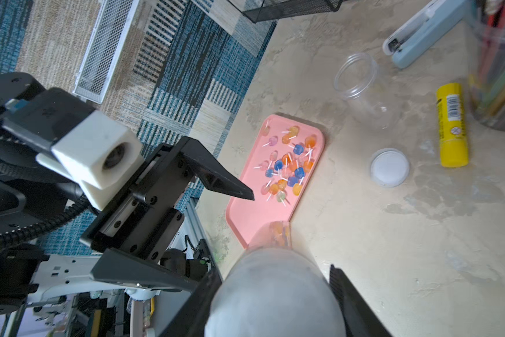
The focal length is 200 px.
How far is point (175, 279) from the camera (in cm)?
16.1
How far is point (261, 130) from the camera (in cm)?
54.4
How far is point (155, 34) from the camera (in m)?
0.550
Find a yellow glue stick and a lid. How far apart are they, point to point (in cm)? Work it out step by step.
Yellow glue stick: pixel (454, 152), depth ≈ 23.1 cm
Lid: pixel (388, 160), depth ≈ 30.0 cm
Difference in the image plane ≈ 3.8 cm
Depth difference = 30.0 − 23.1 = 6.9 cm
Distance = √(difference in the image plane² + depth difference²) = √(3.8² + 6.9²) = 7.9 cm
